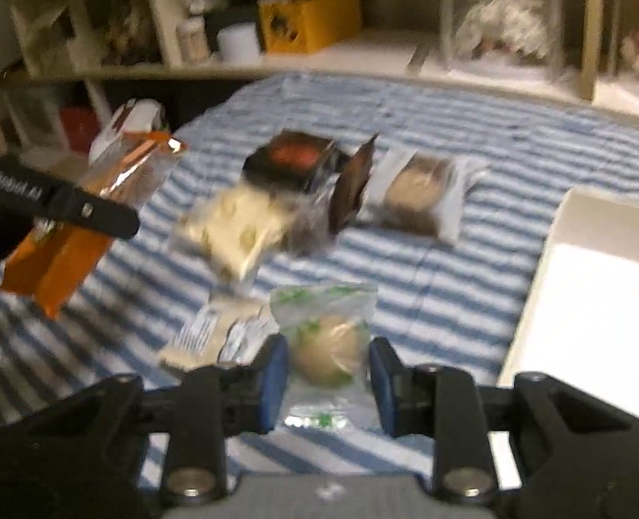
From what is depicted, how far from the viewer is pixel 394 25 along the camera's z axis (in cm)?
82.1

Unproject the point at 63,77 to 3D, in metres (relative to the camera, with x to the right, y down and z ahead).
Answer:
(-0.682, -0.474, 1.036)

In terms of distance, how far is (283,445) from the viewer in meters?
0.266

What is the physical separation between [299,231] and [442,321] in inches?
5.19

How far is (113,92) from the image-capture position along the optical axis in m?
1.007

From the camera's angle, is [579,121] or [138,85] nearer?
[579,121]

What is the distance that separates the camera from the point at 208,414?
7.8 centimetres

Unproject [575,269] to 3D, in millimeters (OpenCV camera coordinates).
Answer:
(195, 9, 319)

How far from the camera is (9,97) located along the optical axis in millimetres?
1341

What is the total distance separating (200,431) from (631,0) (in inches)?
25.82

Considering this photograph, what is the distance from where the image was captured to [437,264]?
0.347m

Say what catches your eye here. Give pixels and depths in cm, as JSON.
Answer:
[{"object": "round pastry", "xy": [327, 347], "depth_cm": 12.6}, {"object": "pale cracker pack", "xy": [236, 234], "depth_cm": 37.1}, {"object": "brown cookie pack", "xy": [419, 193], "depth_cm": 36.8}, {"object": "dark pack", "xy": [293, 161], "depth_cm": 41.8}, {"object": "small white pack", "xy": [211, 334], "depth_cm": 30.2}, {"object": "white tray", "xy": [570, 253], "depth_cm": 33.2}]

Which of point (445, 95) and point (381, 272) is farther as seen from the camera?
point (445, 95)

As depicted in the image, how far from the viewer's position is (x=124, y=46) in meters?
0.957

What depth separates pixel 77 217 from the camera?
0.568ft

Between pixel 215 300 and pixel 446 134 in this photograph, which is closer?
pixel 215 300

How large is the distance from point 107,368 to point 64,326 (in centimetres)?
6.3

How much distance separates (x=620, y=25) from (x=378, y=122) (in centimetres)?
36.3
